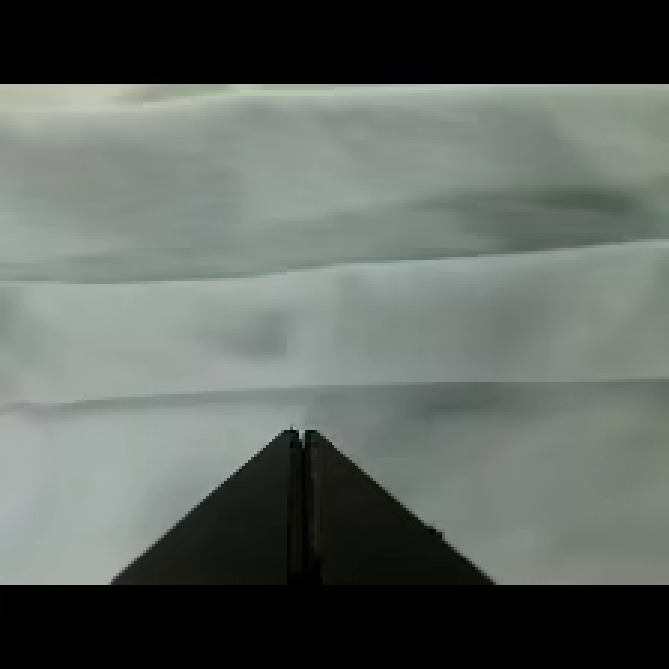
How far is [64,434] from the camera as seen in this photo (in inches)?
8.92

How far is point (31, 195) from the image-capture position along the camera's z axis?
206mm

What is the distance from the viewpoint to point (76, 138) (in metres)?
0.210

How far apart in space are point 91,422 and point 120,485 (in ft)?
0.084

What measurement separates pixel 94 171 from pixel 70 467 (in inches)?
3.68

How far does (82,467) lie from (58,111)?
11.0cm

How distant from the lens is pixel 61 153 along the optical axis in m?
0.208

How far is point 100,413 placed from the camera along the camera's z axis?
231 mm

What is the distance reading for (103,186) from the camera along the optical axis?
21.6 centimetres

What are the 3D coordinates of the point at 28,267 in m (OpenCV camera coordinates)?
(-0.083, -0.023, 0.210)

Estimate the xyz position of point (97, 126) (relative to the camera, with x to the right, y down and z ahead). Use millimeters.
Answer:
(-64, -65, 212)

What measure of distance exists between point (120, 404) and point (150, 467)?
0.025 metres

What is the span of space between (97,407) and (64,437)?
0.014 m

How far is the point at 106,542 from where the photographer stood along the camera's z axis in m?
0.245

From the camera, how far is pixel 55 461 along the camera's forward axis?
227mm

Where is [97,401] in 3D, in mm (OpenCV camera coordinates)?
(-68, 18, 229)

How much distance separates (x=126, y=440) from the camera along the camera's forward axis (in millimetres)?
237
